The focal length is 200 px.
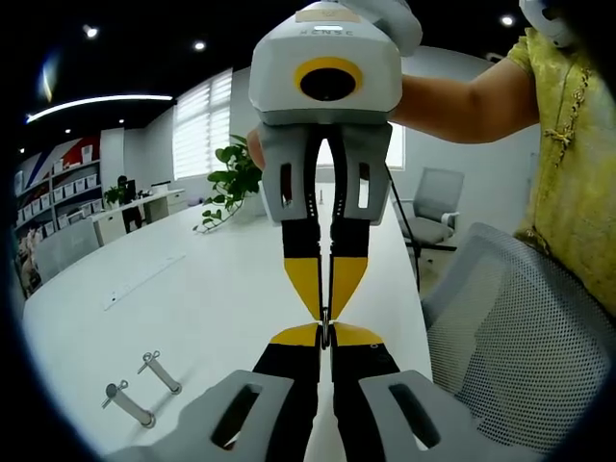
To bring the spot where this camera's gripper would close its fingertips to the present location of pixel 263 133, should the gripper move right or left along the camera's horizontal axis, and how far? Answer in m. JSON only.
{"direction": "left", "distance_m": 0.040}

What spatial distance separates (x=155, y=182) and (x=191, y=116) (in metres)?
1.90

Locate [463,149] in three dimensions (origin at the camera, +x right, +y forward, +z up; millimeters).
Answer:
(1580, 1730, 954)

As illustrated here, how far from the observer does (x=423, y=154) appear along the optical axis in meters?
1.93

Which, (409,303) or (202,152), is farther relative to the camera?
(202,152)

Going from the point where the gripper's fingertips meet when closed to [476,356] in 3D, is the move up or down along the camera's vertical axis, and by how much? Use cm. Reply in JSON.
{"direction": "down", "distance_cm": 8.4}

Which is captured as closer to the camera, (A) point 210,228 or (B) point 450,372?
(B) point 450,372

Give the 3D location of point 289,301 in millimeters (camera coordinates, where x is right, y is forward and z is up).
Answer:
(-54, 316, -110)

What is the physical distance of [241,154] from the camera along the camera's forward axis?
74.7 cm

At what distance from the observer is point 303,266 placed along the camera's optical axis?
12.0cm

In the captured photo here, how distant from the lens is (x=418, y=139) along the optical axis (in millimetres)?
1887

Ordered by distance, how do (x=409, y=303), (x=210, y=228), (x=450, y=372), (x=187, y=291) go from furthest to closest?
1. (x=210, y=228)
2. (x=187, y=291)
3. (x=409, y=303)
4. (x=450, y=372)

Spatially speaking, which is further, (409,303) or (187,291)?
(187,291)

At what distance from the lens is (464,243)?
250mm

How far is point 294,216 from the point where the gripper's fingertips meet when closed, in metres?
0.07

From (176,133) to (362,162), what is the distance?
4532 millimetres

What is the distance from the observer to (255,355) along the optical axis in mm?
210

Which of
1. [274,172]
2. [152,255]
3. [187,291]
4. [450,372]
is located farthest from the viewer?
[152,255]

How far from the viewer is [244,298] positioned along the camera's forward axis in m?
0.32

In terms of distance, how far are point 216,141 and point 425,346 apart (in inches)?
139.34

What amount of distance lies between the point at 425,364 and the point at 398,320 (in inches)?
3.37

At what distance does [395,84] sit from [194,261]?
533 millimetres

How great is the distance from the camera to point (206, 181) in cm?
298.8

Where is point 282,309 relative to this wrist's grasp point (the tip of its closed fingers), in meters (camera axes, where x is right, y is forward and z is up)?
(-0.066, 0.184, -0.059)

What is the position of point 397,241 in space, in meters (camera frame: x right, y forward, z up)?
(0.213, 0.547, -0.018)

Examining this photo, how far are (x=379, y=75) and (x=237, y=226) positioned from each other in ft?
2.36

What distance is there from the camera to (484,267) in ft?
0.69
